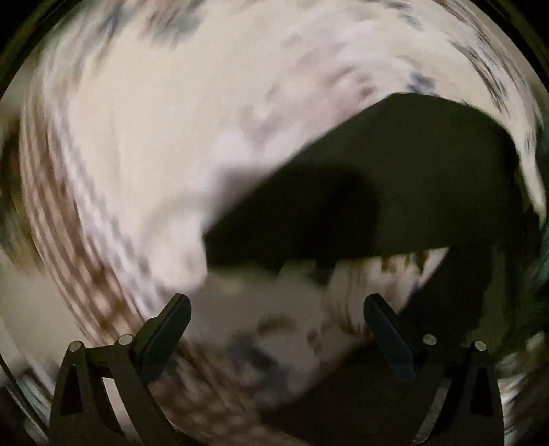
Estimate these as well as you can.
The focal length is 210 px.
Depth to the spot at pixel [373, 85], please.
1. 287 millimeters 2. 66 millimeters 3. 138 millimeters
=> 3.
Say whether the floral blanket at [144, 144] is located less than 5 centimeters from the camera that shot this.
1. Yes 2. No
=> 2.
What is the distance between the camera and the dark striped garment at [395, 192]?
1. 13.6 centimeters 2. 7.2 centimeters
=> 1.
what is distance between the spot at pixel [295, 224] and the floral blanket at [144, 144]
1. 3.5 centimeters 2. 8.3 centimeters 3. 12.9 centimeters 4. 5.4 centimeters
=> 3.
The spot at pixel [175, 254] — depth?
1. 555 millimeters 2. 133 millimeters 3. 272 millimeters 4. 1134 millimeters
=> 2.
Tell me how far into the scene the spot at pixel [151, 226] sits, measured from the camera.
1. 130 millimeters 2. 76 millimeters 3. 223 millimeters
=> 1.
